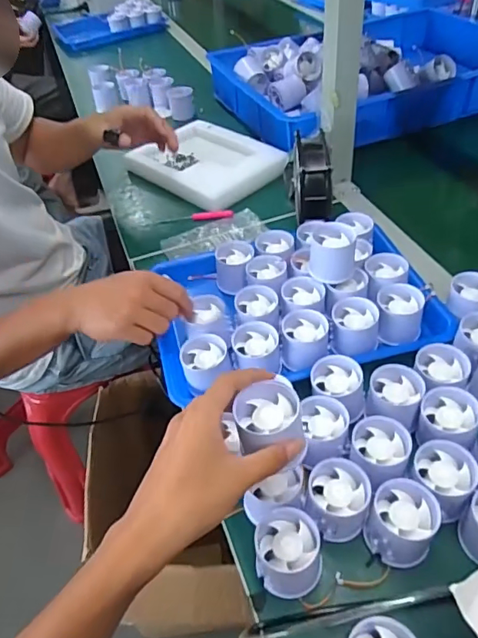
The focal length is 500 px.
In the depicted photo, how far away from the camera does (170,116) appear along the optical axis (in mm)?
1106

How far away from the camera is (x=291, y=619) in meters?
0.399

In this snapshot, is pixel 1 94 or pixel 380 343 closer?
pixel 380 343

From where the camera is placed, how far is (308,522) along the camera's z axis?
40.7 cm

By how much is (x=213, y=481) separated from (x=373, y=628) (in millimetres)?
165

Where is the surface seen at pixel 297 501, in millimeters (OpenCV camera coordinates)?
(51, 158, 432)

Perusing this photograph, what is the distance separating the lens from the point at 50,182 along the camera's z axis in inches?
82.39

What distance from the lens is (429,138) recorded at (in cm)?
106.9

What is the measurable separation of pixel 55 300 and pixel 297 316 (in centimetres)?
27.1

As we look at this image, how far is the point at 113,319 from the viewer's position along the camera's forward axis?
1.736 ft

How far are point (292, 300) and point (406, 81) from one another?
1.943 ft

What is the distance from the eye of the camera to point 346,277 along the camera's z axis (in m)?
0.592

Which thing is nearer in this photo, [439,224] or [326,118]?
[326,118]

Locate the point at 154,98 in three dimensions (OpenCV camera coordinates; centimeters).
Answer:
(-19.4, -50.4, 114.0)

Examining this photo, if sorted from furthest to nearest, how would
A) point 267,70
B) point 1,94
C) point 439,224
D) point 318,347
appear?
point 439,224, point 267,70, point 1,94, point 318,347

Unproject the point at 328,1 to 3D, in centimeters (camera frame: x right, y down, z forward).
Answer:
(11.9, -42.2, 66.2)

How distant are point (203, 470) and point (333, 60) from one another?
61.3 cm

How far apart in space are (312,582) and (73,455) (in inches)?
31.91

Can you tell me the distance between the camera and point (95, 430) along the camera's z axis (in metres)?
0.914

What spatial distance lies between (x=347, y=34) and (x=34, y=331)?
56.4cm

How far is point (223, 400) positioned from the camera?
36.0 cm

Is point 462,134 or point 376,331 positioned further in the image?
point 462,134

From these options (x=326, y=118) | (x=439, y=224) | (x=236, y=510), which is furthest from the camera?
(x=439, y=224)
